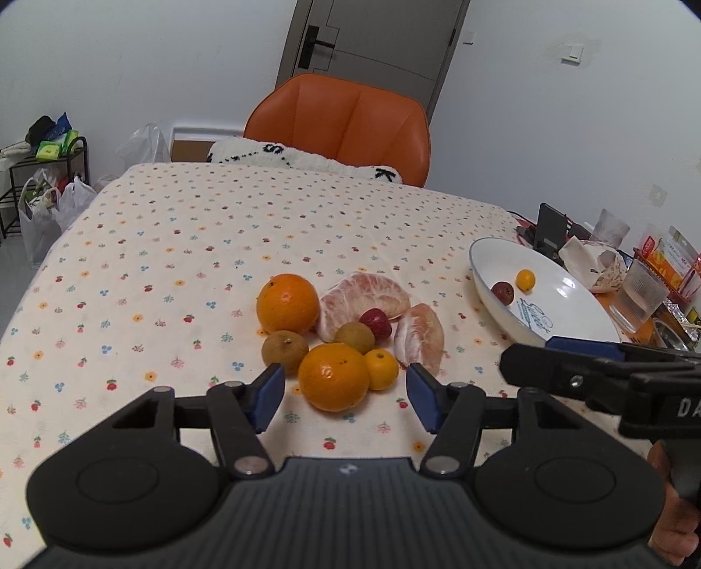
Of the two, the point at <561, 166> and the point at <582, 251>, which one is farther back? The point at <561, 166>.
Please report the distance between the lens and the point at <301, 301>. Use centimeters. ~20.4 centimetres.
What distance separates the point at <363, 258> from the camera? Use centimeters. ~32.5 centimetres.
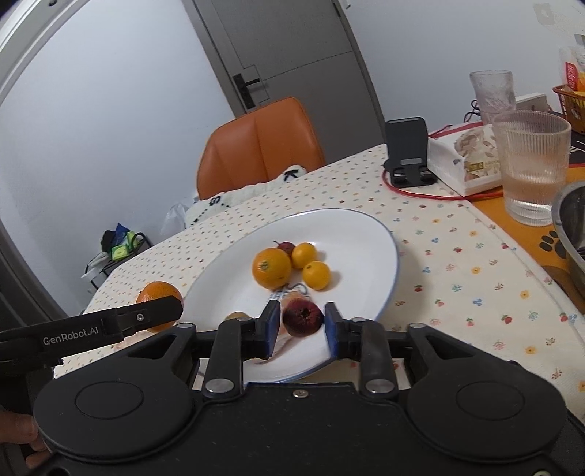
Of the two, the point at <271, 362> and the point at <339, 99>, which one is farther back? The point at <339, 99>.
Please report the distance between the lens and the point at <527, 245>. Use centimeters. ~18.5 centimetres.
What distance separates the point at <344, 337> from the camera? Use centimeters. ~9.7 centimetres.
